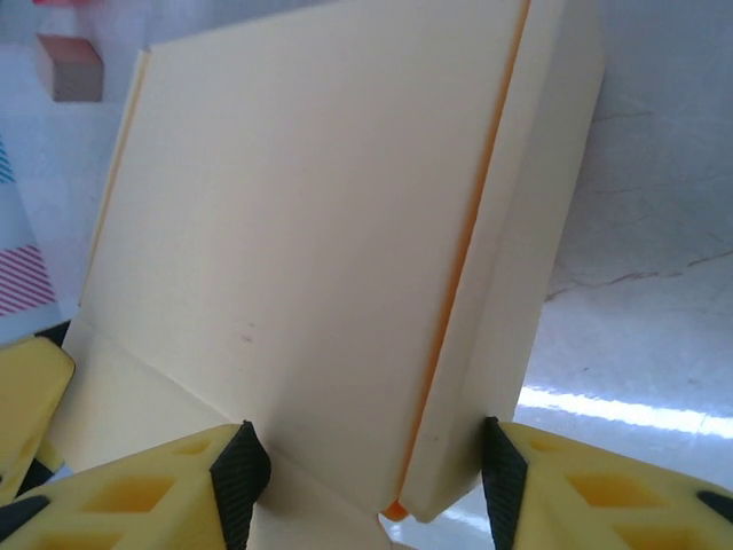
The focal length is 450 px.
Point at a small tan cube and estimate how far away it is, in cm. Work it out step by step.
Location: (71, 67)
Edge pixels: (70, 37), (70, 101)
Size in pixels = 101 - 37 = 64 px
Real size: about 4.0 cm
Distance = focal length * real size / size in pixels = 450 * 4.0 / 64 = 28.1 cm
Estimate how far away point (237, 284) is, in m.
0.118
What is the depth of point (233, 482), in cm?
7.8
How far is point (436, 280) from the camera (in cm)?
8.5
